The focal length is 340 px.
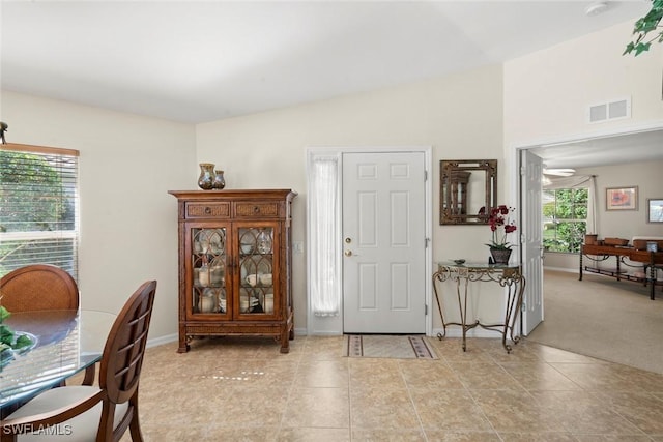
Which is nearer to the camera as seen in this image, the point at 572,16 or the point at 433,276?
the point at 572,16

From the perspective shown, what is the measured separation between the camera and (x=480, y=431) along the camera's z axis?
2.02 m

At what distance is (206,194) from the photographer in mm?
3191

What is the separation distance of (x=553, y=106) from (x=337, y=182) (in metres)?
2.18

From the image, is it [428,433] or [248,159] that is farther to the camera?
[248,159]

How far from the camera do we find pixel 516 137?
3.44 m

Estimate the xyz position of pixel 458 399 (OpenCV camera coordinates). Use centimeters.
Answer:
(89, 125, 238)

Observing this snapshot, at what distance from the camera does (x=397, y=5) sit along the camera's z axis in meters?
2.28

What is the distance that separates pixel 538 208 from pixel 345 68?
267 centimetres

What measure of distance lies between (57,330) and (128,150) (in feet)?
6.99

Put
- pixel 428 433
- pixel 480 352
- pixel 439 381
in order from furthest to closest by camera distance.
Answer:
pixel 480 352 > pixel 439 381 > pixel 428 433

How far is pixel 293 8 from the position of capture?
2.13 m

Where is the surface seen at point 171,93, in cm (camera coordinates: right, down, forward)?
(-142, -113, 300)

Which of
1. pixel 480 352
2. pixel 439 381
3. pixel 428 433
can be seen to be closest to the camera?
pixel 428 433

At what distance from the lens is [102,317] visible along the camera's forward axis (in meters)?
1.94

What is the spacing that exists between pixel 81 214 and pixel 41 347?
77.5 inches

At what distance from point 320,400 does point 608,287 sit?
619 cm

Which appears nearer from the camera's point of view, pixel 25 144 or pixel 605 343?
pixel 25 144

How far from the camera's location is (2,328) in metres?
1.42

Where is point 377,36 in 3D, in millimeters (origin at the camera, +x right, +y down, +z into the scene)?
(356, -1422, 2611)

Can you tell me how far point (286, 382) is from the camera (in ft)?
8.61

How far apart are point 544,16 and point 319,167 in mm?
2301

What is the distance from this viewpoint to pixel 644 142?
15.4 ft
